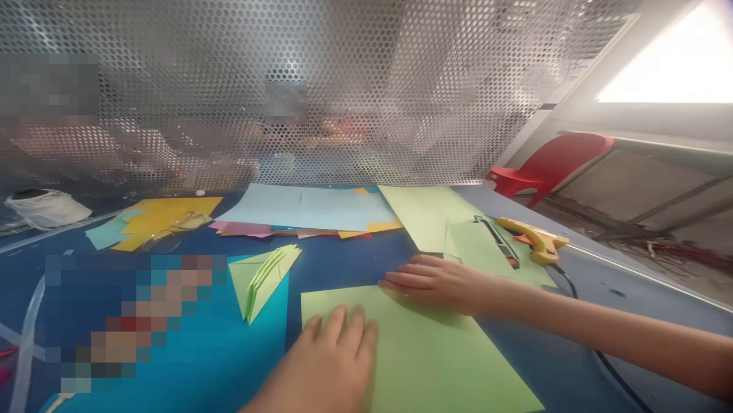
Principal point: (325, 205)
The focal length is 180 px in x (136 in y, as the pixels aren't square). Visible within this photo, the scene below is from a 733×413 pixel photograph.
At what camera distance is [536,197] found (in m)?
1.671

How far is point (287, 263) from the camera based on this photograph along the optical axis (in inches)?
11.08

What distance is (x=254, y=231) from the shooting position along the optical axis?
36.2 centimetres

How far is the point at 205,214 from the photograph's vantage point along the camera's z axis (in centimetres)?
41.7

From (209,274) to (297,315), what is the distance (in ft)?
0.561

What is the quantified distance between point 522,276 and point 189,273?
515 millimetres

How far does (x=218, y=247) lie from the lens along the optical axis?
12.56 inches

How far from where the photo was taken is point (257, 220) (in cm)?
38.9

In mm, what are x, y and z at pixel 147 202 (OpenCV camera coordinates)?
(-463, -12, 468)

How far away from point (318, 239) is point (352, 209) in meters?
0.133

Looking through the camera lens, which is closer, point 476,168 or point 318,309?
point 318,309

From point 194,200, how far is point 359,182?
46.4 cm

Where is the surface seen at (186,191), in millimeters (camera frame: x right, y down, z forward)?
(-393, -55, 512)

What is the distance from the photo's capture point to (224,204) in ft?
1.522

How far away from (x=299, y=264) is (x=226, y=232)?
0.582 ft

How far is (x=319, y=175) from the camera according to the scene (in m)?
0.576

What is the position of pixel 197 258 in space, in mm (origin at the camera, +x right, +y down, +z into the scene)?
(-207, 111, 292)

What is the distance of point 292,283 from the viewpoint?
0.269 meters

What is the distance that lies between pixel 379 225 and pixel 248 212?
11.74 inches
